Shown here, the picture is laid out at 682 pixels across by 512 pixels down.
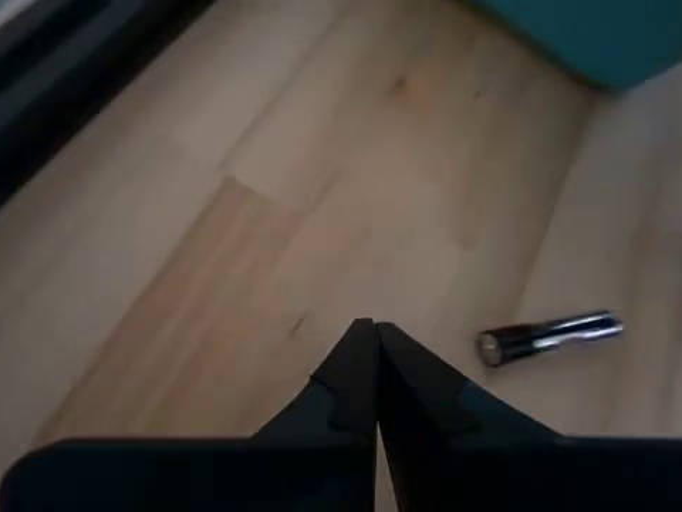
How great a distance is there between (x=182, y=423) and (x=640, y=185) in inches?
6.49

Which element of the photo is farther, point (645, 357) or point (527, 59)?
point (527, 59)

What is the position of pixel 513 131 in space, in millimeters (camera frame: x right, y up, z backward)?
(57, 41, -155)

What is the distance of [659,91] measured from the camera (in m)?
0.183

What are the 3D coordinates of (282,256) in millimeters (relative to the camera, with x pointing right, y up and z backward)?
(-15, 0, -118)

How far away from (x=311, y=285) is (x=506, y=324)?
0.056 meters

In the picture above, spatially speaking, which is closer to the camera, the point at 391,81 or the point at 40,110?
the point at 40,110

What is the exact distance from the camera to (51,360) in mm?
96

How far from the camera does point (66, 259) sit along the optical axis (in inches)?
4.07

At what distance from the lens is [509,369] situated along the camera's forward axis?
0.410 feet

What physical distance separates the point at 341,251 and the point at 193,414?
5.4 cm

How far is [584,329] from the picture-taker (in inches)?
5.28

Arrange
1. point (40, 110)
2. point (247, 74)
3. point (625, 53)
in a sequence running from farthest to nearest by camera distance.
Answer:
point (625, 53)
point (247, 74)
point (40, 110)

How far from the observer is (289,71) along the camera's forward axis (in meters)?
0.138

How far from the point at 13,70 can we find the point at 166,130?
1.37 inches

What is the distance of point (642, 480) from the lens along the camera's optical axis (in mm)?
35

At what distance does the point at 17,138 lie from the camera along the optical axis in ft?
0.339
